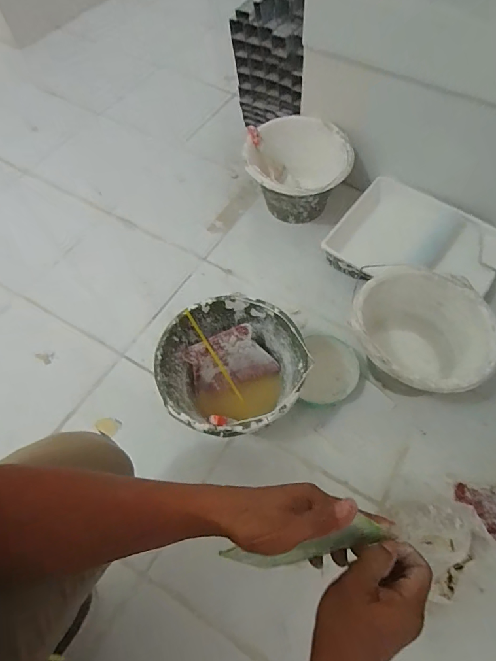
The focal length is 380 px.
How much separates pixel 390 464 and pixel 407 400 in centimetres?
14.2

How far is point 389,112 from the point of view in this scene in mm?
879

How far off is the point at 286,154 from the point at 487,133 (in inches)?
18.26

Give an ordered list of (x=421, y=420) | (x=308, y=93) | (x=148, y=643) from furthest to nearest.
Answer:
(x=308, y=93) → (x=421, y=420) → (x=148, y=643)

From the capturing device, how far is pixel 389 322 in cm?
80.6

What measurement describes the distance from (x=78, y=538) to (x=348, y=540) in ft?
0.83

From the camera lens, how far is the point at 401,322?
799 millimetres

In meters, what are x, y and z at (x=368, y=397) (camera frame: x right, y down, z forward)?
(0.254, 0.144, 0.768)

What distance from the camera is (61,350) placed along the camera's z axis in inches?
36.75

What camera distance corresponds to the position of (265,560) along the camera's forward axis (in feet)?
1.29

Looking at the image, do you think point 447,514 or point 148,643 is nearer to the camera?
point 447,514

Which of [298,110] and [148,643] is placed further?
[298,110]

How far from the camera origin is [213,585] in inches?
25.24

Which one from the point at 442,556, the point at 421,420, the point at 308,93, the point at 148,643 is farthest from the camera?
the point at 308,93

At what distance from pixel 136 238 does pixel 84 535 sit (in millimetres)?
823

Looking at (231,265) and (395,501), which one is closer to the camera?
(395,501)

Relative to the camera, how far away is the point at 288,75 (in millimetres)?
1008

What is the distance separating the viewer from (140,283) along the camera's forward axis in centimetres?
103.2

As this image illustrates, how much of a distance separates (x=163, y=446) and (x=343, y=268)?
0.57m

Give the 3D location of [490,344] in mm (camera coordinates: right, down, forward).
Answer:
(448, 28, 661)

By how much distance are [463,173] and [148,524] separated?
3.360 feet

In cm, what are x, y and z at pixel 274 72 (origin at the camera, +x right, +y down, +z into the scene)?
(7.4, -65.8, 101.7)

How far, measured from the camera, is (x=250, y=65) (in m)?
1.05
